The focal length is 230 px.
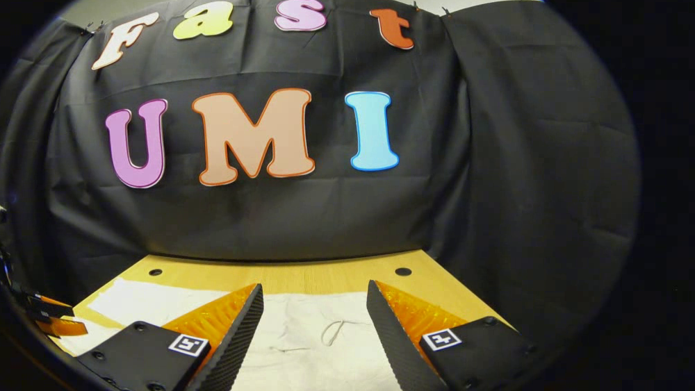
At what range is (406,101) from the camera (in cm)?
77.5

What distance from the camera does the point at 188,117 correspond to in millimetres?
513

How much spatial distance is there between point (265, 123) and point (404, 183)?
50.8cm

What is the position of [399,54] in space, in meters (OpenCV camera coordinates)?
(0.250, -0.667, 0.763)

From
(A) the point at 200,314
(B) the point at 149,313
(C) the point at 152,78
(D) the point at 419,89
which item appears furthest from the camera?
(D) the point at 419,89

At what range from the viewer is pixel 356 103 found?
692 millimetres

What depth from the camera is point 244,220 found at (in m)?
0.637

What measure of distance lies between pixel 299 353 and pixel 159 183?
64.7 cm

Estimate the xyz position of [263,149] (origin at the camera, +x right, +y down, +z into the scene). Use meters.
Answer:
(-0.242, -0.154, 0.616)

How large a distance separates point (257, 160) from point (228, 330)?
1.979ft

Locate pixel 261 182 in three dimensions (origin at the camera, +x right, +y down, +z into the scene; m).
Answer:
(-0.253, -0.042, 0.633)

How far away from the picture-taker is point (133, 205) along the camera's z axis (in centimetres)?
48.0

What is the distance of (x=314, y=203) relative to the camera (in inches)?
26.95

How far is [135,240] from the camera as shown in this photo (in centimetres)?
51.1

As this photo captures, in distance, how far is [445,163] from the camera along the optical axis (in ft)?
2.798

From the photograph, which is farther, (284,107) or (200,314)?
(284,107)

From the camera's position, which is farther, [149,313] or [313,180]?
[313,180]

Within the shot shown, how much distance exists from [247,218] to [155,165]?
0.355 m

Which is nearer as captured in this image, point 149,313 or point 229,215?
point 149,313

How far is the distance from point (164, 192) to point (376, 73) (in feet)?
2.853

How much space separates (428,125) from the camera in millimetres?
797

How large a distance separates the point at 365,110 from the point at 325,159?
236 millimetres

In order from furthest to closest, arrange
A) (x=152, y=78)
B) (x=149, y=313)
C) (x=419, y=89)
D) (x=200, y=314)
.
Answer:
1. (x=419, y=89)
2. (x=152, y=78)
3. (x=149, y=313)
4. (x=200, y=314)
